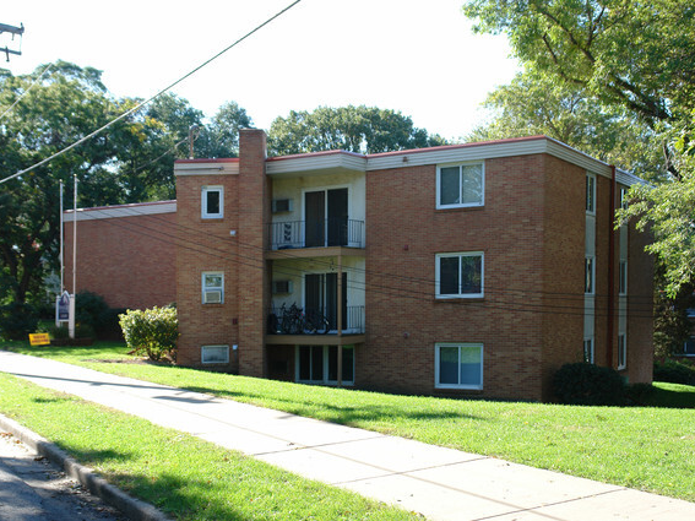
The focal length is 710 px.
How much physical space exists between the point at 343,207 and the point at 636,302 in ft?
39.5

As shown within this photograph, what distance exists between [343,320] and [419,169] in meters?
5.25

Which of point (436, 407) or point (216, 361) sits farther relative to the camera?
point (216, 361)

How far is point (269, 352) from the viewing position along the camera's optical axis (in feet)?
76.3

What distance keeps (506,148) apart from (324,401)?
10.3 m

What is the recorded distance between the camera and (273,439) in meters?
9.44

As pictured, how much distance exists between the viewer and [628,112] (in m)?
23.6

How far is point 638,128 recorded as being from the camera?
2283cm

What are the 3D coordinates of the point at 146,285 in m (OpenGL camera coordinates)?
(-8.68, -1.06, -30.98)

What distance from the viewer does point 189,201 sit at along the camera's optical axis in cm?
2366

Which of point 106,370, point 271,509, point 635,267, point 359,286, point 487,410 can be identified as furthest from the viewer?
point 635,267

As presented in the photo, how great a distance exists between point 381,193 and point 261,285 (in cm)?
471

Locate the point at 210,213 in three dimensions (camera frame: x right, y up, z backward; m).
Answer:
(-4.53, 1.54, -23.64)

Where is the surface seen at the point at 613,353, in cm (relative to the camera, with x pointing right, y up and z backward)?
(901, -316, -2398)

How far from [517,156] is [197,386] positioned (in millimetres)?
10738

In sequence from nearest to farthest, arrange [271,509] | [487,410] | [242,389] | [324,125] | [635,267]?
1. [271,509]
2. [487,410]
3. [242,389]
4. [635,267]
5. [324,125]

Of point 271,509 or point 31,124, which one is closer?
point 271,509

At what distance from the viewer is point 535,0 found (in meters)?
21.4

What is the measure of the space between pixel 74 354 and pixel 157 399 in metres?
11.7

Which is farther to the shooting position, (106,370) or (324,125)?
(324,125)

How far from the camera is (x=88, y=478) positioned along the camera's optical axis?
7.58 metres

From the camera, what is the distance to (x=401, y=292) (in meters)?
21.4

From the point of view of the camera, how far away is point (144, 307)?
31009 millimetres
